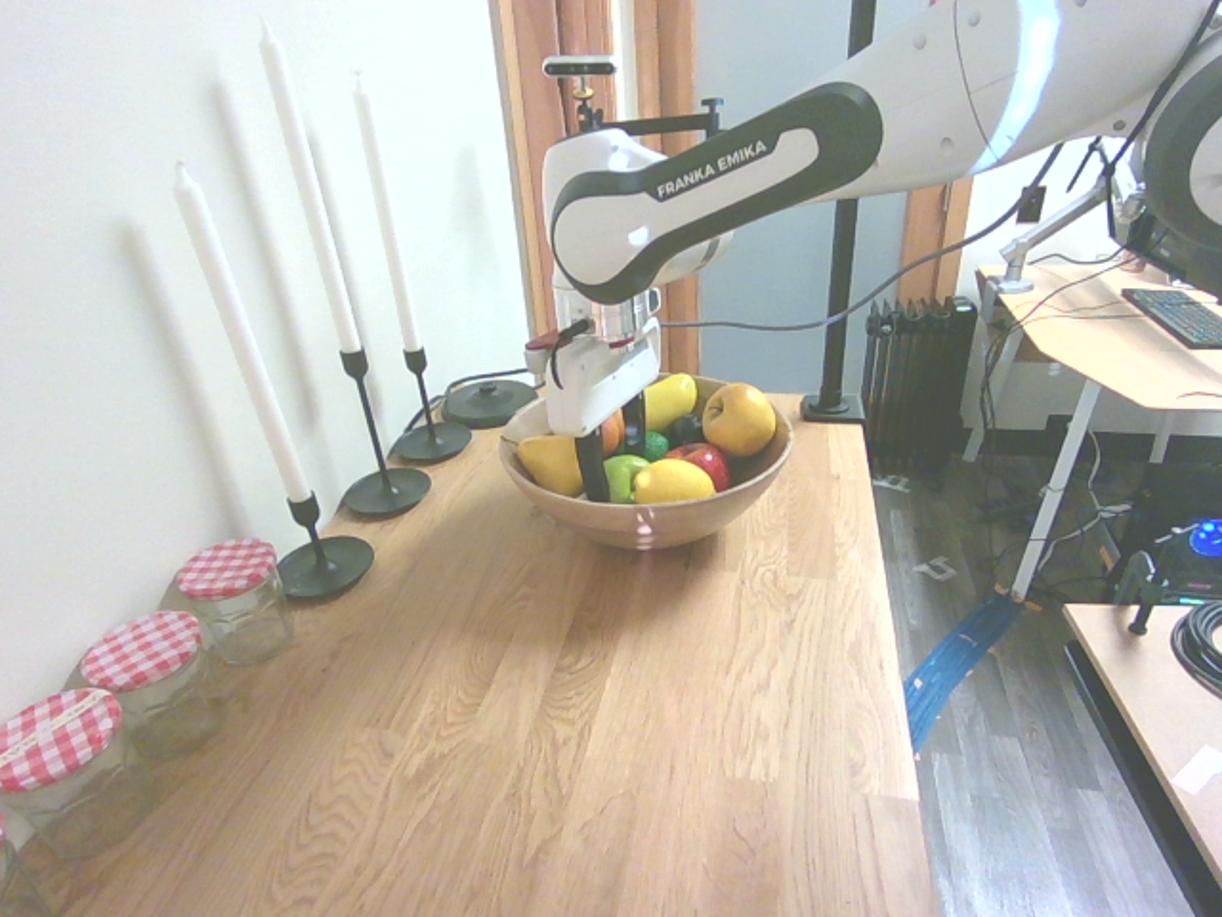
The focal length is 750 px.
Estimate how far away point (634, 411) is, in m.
0.809
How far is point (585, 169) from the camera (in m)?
0.646
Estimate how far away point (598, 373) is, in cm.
70.5
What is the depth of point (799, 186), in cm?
48.3
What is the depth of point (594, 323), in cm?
69.5
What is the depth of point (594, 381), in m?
0.698
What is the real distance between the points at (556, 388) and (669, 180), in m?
0.220
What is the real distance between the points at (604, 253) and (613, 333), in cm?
15.1
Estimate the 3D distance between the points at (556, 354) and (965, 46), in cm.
36.6
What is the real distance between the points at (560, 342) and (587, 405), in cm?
6.2
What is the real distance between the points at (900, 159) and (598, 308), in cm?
29.4
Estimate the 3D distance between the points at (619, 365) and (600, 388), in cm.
4.6
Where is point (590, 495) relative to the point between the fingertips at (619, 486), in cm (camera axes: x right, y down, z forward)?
-3.0, 0.8, -4.1
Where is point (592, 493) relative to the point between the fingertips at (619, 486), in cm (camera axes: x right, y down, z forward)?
-2.8, 0.6, -4.4
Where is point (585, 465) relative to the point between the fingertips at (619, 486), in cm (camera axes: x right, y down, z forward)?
-3.5, -2.3, -6.1
